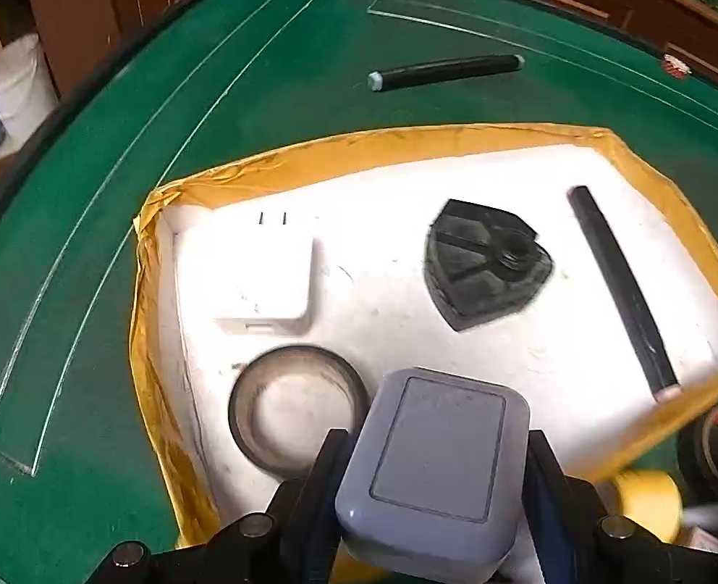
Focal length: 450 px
(1) How far into the scene is the surface at [404, 107], counting from the camera?
a) 44 cm
b) 30 cm
Solution: b
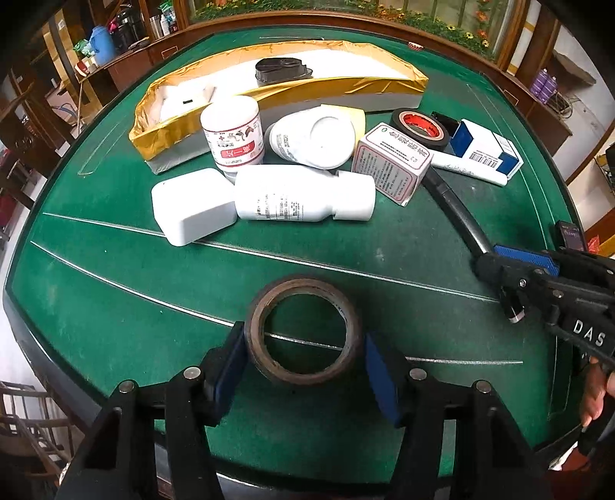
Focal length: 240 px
(2) How far into the scene is the surface at [289, 102], counting from the camera?
a) 23 cm
b) 16 cm
Solution: b
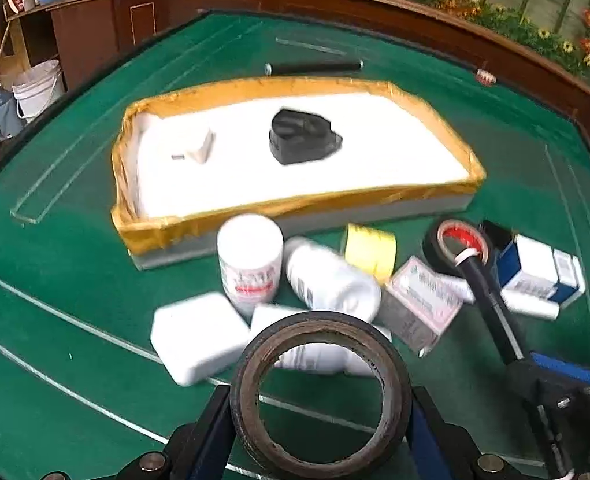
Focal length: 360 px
(3) How far into the scene is the surface at [311, 189], counting from the camera?
a) 30 cm
b) 48 cm
c) 77 cm
Solution: a
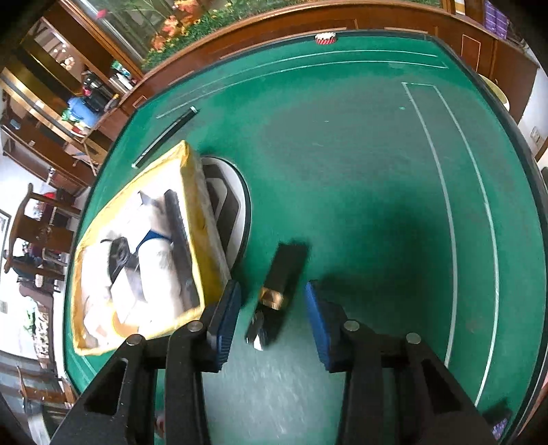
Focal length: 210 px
(4) How far into the scene is the surface at [323, 240], counting from the camera?
a) 24 cm
b) 15 cm
c) 59 cm
d) 38 cm
Solution: b
